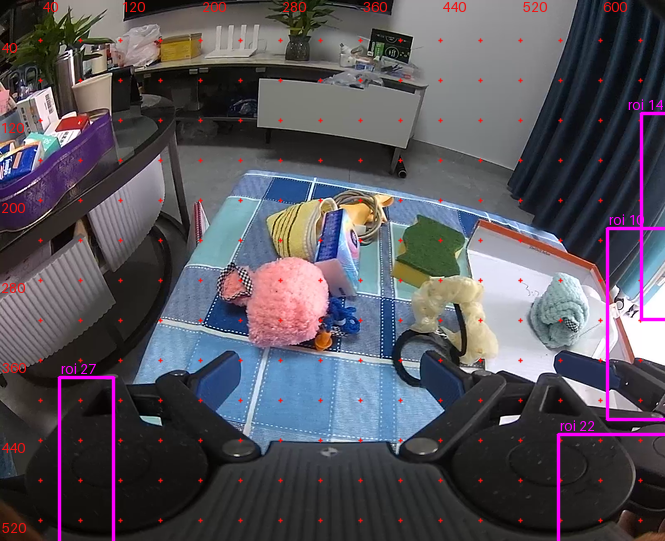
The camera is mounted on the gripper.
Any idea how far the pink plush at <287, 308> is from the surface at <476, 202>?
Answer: ~1.380 meters.
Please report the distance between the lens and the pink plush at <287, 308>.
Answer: ~0.218 meters.
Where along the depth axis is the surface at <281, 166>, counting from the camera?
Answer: ~1.253 meters.
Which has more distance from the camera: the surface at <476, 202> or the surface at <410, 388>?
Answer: The surface at <476, 202>.
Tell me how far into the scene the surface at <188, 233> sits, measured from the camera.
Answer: ~0.793 meters.
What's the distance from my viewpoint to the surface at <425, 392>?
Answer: ~0.246 meters.
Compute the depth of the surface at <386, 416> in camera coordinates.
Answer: ~0.228 meters.
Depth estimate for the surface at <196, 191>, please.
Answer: ~1.066 meters.
